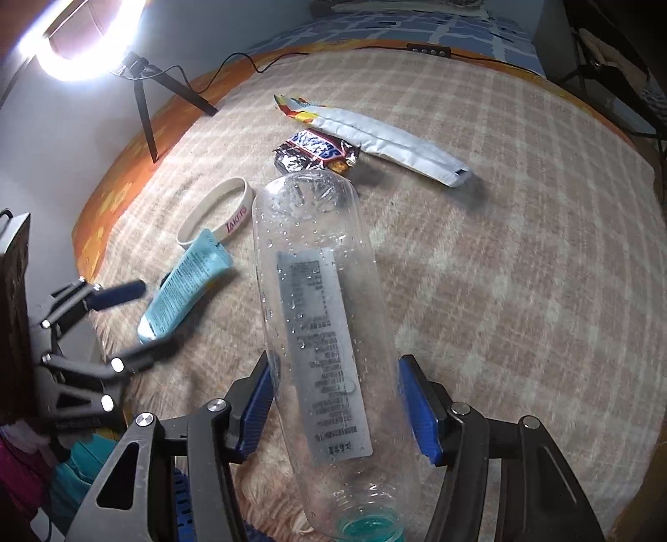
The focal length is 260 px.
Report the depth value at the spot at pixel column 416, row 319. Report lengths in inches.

The spot at pixel column 416, row 319 sits about 5.1in away.

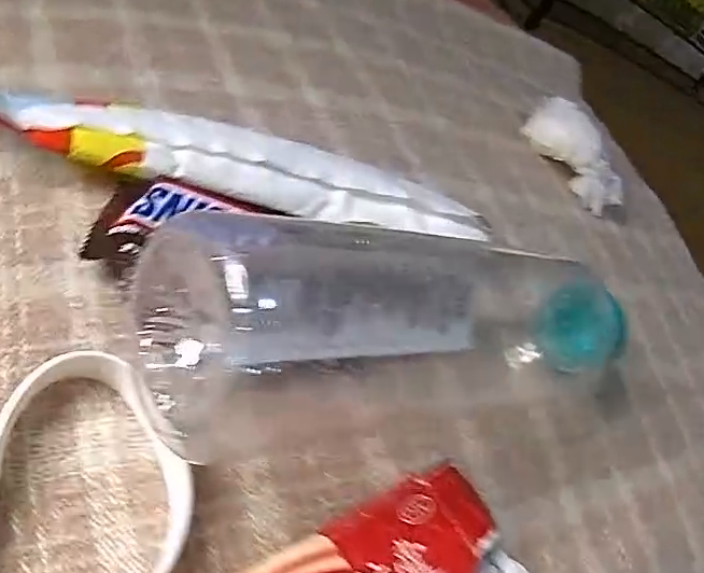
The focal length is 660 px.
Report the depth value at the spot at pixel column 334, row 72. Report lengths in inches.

The spot at pixel column 334, row 72 sits about 12.5in away.

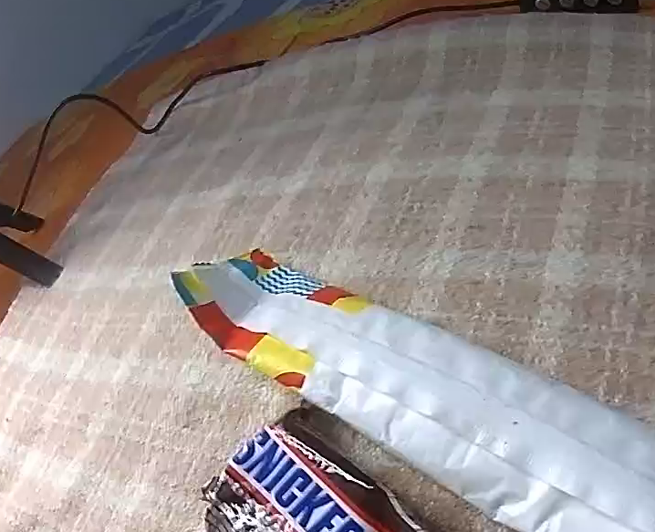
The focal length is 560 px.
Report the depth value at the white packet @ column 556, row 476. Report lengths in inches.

The white packet @ column 556, row 476 sits about 4.1in away.

